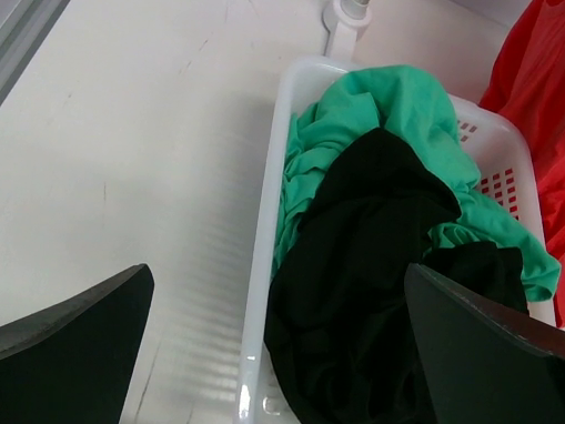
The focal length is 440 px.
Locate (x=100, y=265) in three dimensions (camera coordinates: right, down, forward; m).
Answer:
(-0.158, 0.047, 0.376)

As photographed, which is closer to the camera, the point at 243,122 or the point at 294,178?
the point at 294,178

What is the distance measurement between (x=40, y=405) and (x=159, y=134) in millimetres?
383

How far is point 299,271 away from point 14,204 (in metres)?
0.25

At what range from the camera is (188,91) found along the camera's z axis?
468mm

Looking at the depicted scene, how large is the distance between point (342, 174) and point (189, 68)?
0.24 m

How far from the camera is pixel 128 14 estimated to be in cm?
48.3

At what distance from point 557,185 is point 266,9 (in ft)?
1.36

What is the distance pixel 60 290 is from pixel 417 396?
11.88 inches

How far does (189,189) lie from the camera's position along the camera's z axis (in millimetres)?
426

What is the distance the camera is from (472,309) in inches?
3.94

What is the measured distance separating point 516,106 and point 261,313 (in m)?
0.33

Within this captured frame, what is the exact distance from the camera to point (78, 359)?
3.79 inches

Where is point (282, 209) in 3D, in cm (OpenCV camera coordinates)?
(0.0, -0.2, 35.7)

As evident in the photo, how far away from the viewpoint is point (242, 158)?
1.501 feet

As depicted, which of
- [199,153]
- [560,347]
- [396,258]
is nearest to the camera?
[560,347]

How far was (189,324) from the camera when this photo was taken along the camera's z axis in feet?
1.24

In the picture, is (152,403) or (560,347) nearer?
(560,347)

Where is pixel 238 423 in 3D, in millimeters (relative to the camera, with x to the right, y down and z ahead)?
(-27, 130, 264)

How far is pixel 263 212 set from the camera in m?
0.33

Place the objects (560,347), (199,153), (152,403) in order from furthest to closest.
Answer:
1. (199,153)
2. (152,403)
3. (560,347)

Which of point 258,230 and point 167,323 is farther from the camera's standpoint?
point 167,323

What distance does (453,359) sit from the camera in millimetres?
109
